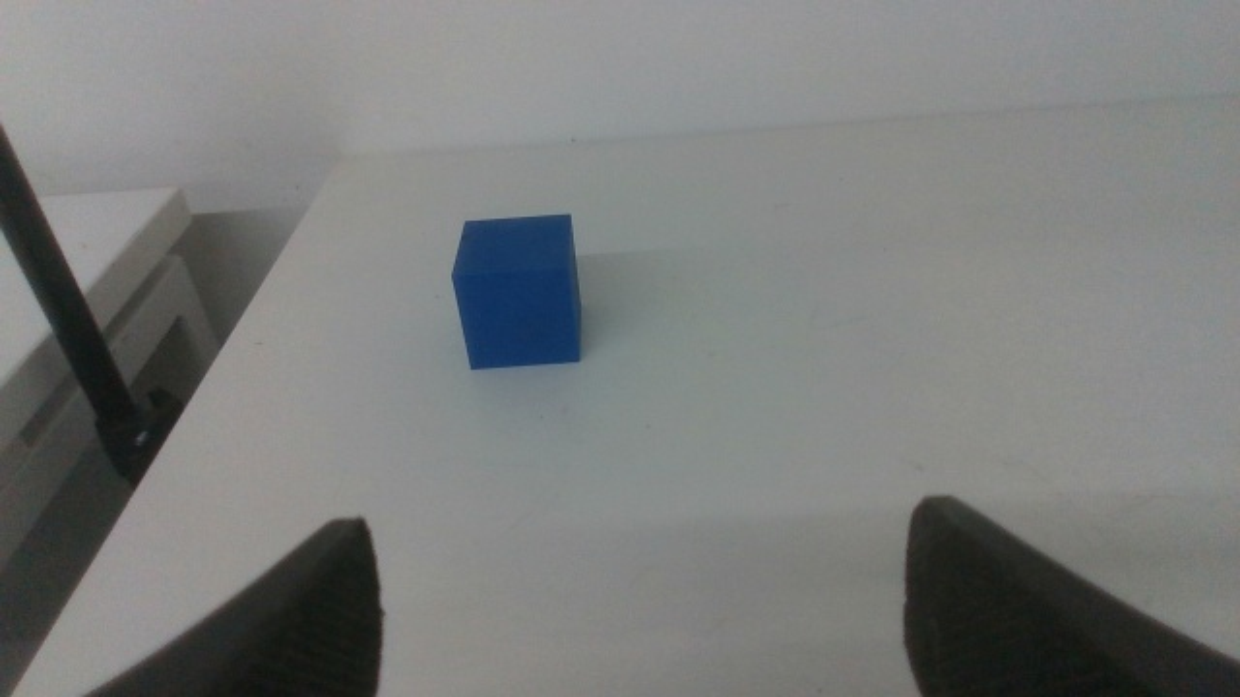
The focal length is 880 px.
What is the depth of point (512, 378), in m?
0.391
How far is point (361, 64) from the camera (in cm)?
57.6
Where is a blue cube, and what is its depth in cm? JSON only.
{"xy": [520, 291], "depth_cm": 37.2}
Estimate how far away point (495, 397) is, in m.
0.381
